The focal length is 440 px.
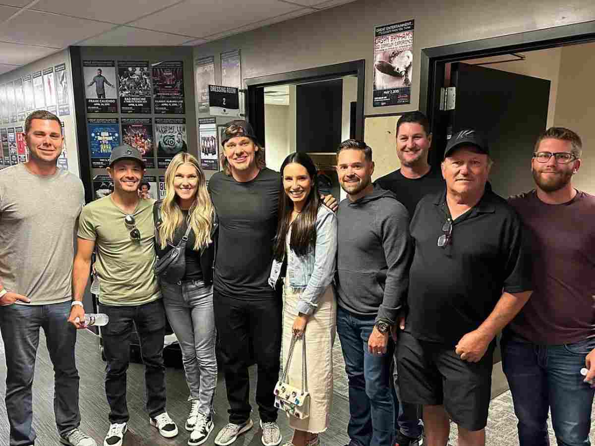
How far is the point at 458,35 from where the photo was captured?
7.21ft

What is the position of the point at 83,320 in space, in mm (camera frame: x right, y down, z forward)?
(-1002, 455, 2049)

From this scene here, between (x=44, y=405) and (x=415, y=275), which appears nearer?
(x=415, y=275)

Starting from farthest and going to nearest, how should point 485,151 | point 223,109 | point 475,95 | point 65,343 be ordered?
point 223,109 → point 475,95 → point 65,343 → point 485,151

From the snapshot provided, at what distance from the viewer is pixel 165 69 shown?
3.79m

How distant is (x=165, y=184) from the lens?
2.20 metres

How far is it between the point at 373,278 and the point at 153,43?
2.93 m

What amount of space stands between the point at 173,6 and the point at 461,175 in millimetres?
2073

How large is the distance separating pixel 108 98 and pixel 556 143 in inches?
140

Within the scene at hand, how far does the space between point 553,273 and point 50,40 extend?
12.6 ft

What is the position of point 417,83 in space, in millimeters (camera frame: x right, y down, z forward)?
(656, -761, 2400)

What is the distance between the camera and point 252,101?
343 cm

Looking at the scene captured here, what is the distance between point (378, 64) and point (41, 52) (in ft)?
10.4

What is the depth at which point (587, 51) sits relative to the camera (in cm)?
350

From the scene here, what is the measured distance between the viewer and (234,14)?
2.84 meters

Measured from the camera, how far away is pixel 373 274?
71.0 inches

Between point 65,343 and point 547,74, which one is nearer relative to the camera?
point 65,343

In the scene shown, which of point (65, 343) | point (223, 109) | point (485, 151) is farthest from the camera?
point (223, 109)

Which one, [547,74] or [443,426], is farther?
[547,74]

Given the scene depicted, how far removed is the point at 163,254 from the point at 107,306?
1.21ft

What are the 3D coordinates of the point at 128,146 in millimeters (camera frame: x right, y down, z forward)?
(-824, -372, 2141)

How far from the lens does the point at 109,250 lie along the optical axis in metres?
2.08

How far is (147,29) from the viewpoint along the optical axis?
3209mm
